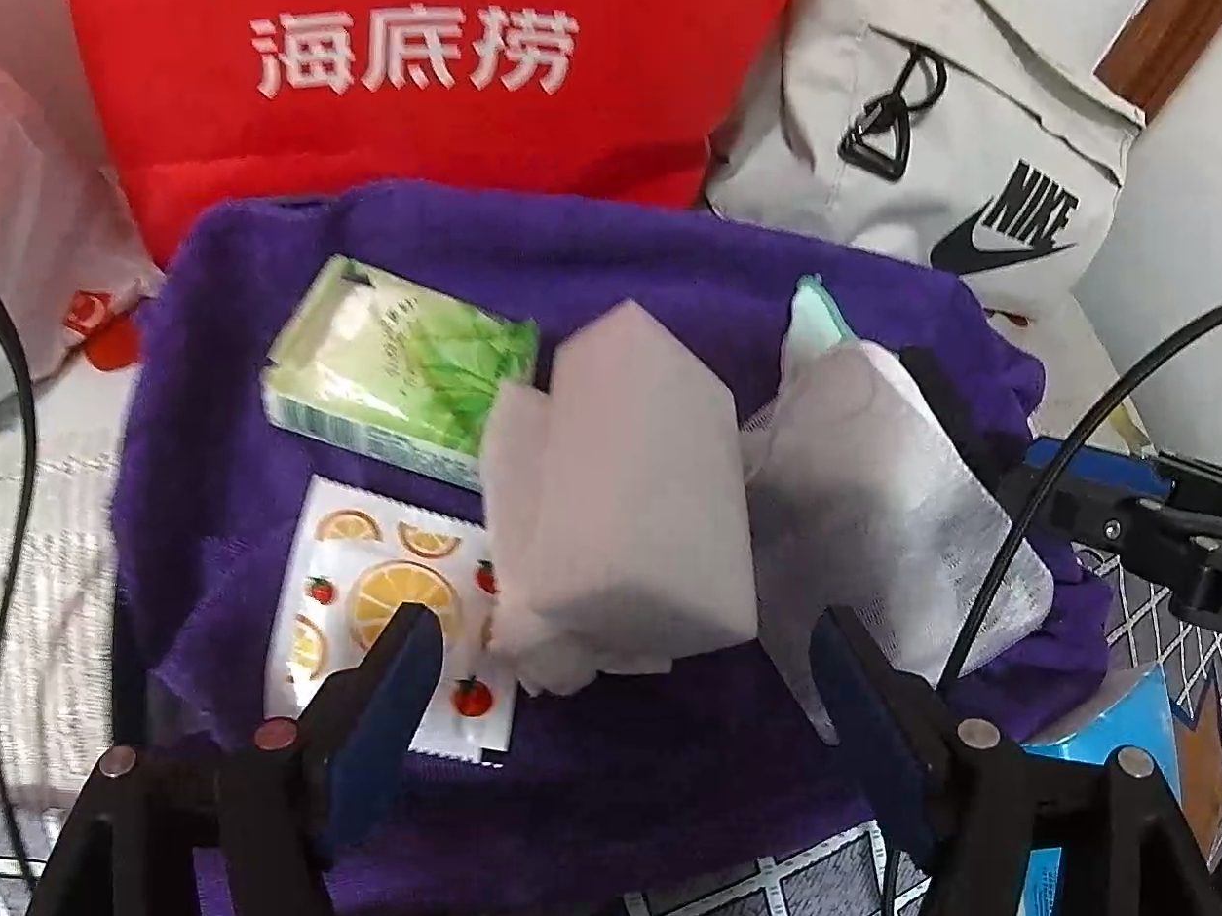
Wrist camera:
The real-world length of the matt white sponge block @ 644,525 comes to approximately nine centimetres.
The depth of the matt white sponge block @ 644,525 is thirteen centimetres.
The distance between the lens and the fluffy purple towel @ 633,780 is fourteen centimetres.
